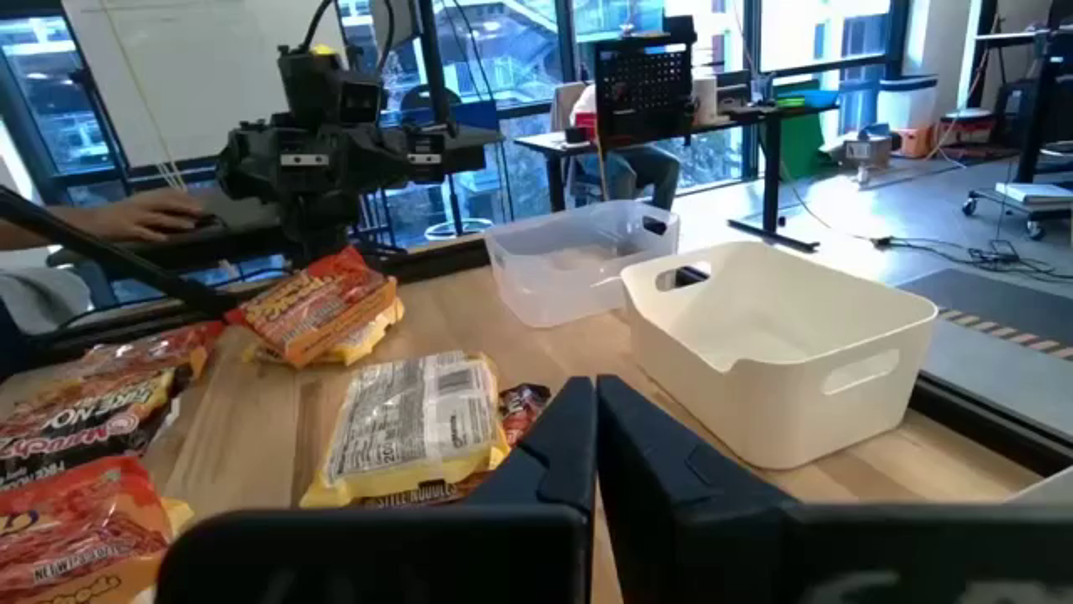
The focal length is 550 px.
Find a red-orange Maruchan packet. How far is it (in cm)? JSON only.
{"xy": [322, 302], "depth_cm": 53.3}
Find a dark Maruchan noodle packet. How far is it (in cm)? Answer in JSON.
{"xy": [94, 418], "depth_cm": 43.1}
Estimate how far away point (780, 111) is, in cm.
280.4
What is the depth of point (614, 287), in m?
0.589
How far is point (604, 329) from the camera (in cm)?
54.4
